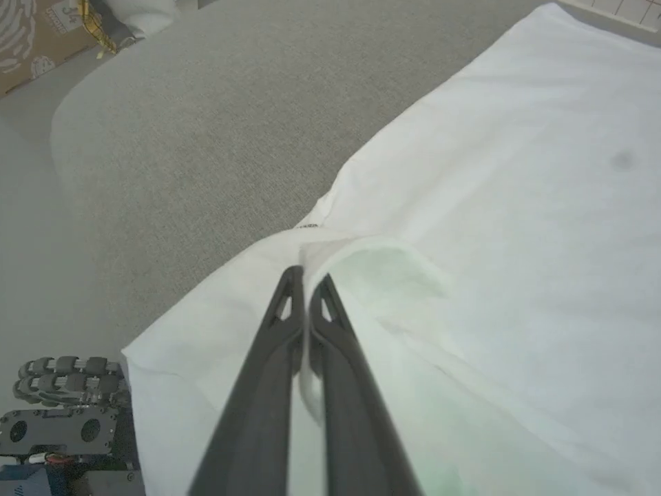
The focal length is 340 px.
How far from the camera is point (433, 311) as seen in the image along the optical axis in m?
0.154

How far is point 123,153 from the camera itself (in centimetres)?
26.0

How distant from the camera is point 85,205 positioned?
23.9 centimetres

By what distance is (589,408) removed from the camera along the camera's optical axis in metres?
0.130

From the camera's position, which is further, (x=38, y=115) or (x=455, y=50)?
(x=38, y=115)

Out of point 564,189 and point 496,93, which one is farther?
point 496,93

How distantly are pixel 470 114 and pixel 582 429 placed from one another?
0.569 ft

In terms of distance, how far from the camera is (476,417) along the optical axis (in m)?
0.133

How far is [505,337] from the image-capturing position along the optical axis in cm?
14.6

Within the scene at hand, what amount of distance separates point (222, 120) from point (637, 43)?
30.2 centimetres

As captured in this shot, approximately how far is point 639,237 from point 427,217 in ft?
0.300

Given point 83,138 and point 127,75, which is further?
point 127,75

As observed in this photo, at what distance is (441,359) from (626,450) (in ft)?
0.217

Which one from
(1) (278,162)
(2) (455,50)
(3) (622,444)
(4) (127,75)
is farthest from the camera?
(4) (127,75)

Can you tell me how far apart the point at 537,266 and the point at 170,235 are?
20.2 centimetres

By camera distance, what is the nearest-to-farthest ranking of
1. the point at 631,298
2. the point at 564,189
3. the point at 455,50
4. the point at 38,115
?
1. the point at 631,298
2. the point at 564,189
3. the point at 455,50
4. the point at 38,115

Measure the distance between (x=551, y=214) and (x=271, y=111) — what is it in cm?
19.2

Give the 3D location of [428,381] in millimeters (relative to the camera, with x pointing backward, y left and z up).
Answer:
(-139, -39, -53)

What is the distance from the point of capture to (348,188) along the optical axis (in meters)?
0.201

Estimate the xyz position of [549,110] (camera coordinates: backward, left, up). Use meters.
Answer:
(-0.212, -0.130, 0.082)

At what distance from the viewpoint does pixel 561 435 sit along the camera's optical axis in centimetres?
12.7

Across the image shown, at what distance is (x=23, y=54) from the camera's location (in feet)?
3.571

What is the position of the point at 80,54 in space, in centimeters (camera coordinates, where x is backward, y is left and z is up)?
(-120.3, 98.5, 77.2)
